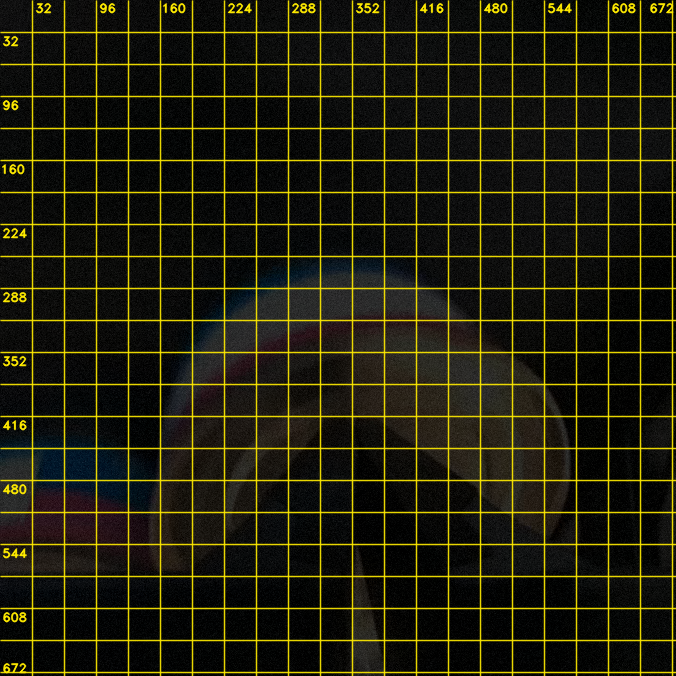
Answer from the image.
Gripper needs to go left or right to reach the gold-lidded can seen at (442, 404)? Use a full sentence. Relative to the end effector, the gold-lidded can seen at (442, 404) falls on the right.
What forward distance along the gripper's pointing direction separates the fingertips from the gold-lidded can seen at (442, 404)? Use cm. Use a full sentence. The forward distance from the fingertips along the approach axis to the gold-lidded can seen at (442, 404) is 1.0 cm.
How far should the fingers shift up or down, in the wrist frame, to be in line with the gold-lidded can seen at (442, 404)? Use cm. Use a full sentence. To bring the jaws onto the gold-lidded can seen at (442, 404) vertically in the wrist view, the gripper should travel 0.3 cm up.
